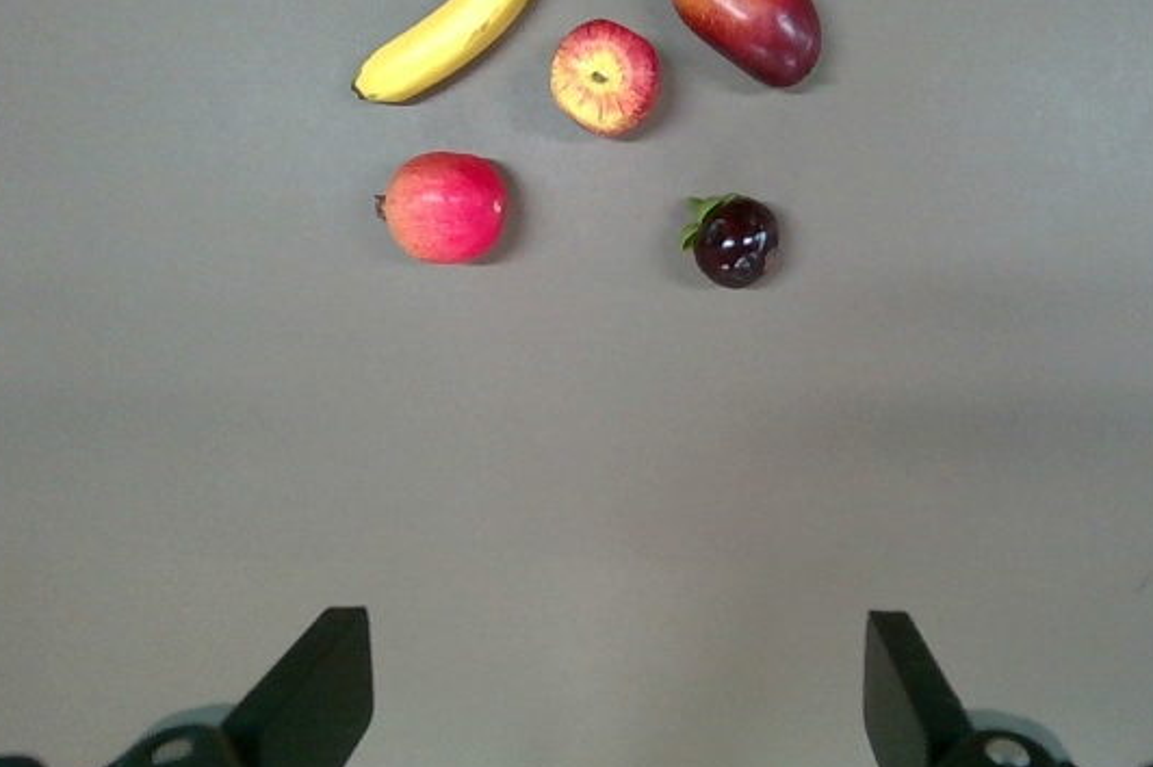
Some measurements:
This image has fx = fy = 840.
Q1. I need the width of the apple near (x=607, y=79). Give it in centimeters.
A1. Around 7.1 cm

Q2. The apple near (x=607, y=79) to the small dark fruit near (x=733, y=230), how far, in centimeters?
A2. Around 12.5 cm

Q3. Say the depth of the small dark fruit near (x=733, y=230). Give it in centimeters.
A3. Around 55.2 cm

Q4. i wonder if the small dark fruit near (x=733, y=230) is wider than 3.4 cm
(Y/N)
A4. Y

